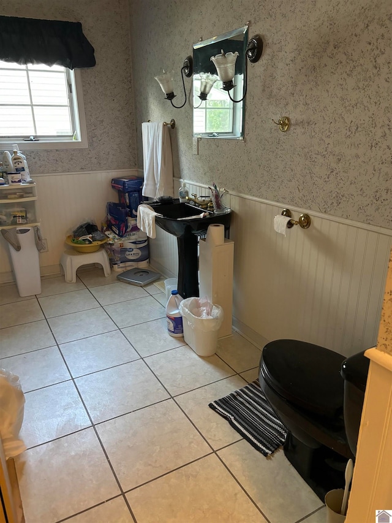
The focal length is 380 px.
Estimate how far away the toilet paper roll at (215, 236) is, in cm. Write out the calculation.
Endpoints: (215, 224), (215, 245)
True size ~ 13.5 cm
Apparent size = 245 - 224 = 21 px
Distance = focal length * true size / apparent size = 380 * 13.5 / 21 = 244.3 cm
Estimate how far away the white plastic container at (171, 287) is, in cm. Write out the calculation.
Endpoints: (165, 279), (168, 300)
True size ~ 17.3 cm
Apparent size = sqrt((168 - 165)**2 + (300 - 279)**2) = 21 px
Distance = focal length * true size / apparent size = 380 * 17.3 / 21 = 313.0 cm
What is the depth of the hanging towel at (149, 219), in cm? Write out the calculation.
Endpoints: (148, 204), (148, 237)
True size ~ 22.5 cm
Apparent size = 237 - 204 = 33 px
Distance = focal length * true size / apparent size = 380 * 22.5 / 33 = 259.1 cm
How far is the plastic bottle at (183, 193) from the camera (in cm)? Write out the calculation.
Endpoints: (183, 181), (183, 202)
True size ~ 15.7 cm
Apparent size = 202 - 181 = 21 px
Distance = focal length * true size / apparent size = 380 * 15.7 / 21 = 284.1 cm
